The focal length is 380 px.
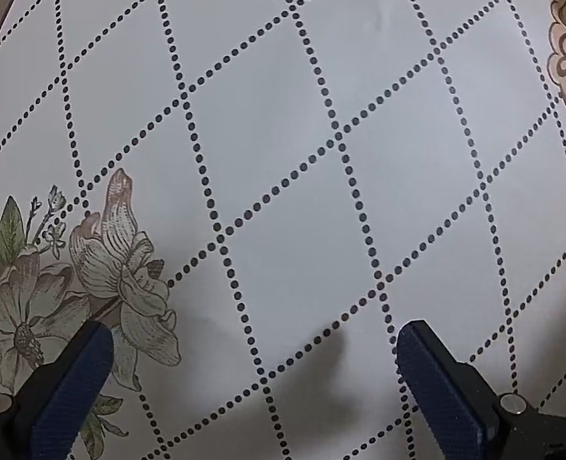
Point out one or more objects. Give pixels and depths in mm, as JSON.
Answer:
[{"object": "round table", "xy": [250, 73], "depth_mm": 166}]

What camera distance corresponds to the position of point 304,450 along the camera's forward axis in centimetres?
17.3

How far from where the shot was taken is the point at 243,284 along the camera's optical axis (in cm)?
17.0

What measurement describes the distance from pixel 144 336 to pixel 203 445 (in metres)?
0.066

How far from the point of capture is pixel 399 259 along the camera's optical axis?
169 mm

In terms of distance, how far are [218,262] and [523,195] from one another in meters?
0.155

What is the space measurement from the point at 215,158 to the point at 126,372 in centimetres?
11.4

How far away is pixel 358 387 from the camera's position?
0.171 m

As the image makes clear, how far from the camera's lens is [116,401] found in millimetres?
171

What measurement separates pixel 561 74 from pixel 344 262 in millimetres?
171

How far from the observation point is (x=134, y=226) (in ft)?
0.557

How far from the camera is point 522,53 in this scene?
16.5 centimetres

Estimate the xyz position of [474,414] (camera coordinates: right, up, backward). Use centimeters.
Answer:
(4.2, -4.0, -6.9)

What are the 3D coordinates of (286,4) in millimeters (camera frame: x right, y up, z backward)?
(3, 110, -165)

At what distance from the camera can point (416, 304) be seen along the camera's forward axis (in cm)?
17.0
